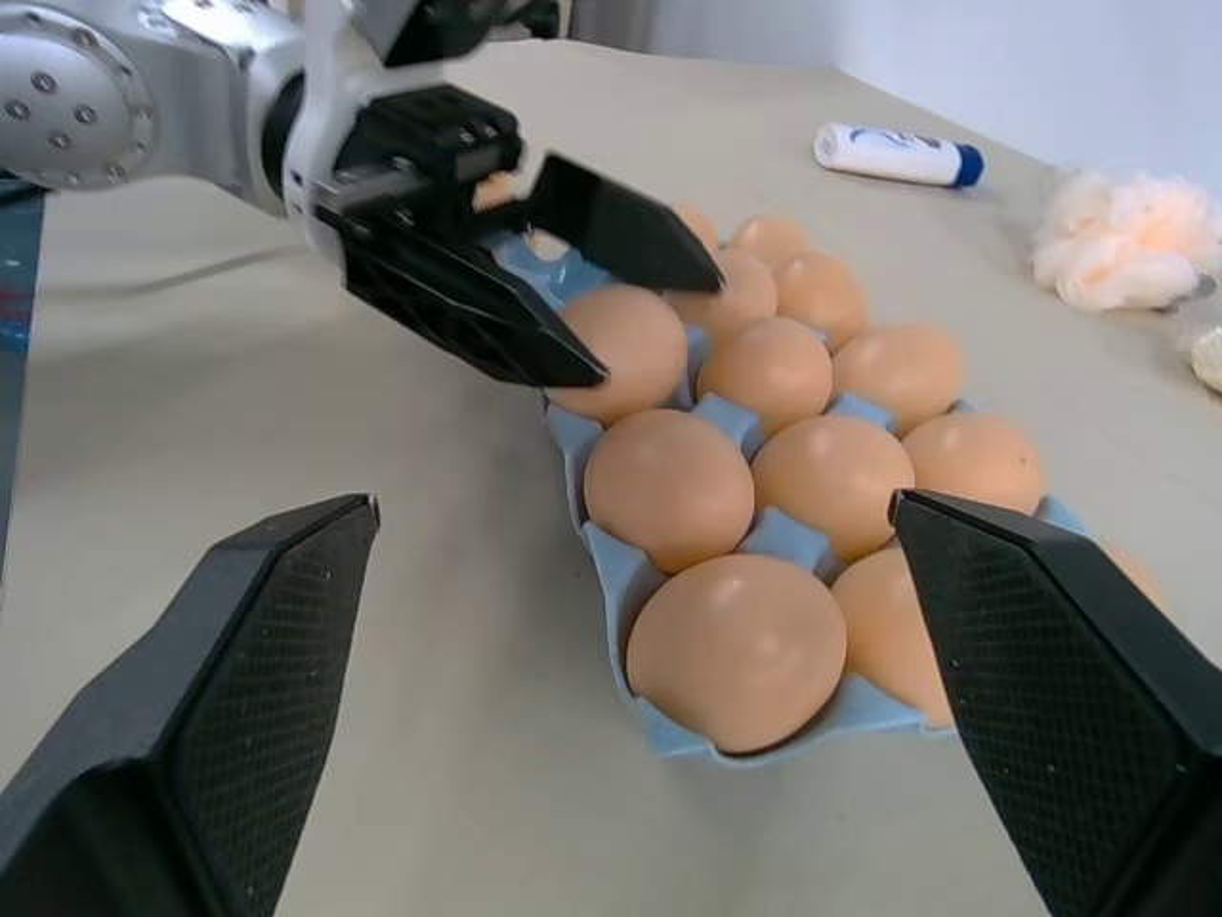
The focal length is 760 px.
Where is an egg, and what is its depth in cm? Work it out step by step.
Position in the image: (736, 648)
Edge pixels: (659, 591), (825, 702)
Span in pixels = √((825 - 659)² + (702 - 591)²) = 200 px
True span ≈ 4.3 cm
Depth = focal length · true span / span in pixels = 760 · 4.3 / 200 = 16.3 cm
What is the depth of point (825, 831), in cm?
16.8
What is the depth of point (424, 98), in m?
0.227
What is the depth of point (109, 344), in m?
0.265
